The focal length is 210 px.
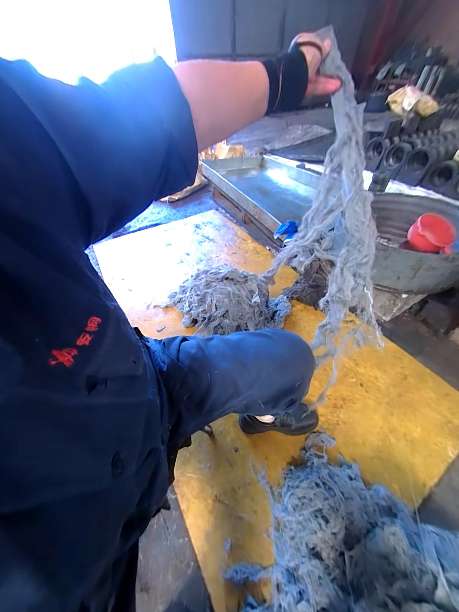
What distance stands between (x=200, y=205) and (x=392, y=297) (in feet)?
5.467

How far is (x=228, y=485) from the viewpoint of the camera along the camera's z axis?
2.102 feet

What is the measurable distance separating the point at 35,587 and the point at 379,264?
106.2 cm

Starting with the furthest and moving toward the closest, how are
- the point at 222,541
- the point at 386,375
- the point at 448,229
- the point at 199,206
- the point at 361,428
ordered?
the point at 199,206 → the point at 448,229 → the point at 386,375 → the point at 361,428 → the point at 222,541

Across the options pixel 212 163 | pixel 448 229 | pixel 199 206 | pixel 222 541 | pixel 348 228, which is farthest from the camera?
pixel 212 163

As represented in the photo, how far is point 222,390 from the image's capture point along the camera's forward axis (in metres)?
0.402

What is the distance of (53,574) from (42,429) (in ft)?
0.299

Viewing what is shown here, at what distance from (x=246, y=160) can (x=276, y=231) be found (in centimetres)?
140.2

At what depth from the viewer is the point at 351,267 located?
15.22 inches

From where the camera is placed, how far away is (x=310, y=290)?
109.0 centimetres

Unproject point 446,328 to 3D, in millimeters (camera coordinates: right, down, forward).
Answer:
(943, 98, 915)

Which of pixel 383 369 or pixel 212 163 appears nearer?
pixel 383 369

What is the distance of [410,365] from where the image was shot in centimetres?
85.0

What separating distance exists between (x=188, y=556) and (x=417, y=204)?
1.672 metres

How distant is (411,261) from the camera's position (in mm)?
777

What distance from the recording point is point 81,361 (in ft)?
0.642

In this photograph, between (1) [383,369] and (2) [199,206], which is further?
(2) [199,206]

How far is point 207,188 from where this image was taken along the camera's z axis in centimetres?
203.0

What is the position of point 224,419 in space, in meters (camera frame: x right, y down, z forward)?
(-0.018, 0.408, 0.756)

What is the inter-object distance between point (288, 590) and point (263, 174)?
2455 millimetres

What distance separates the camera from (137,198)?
0.882ft

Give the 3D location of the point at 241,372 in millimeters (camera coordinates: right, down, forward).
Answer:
(21, 124, 392)

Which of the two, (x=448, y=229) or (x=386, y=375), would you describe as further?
(x=448, y=229)
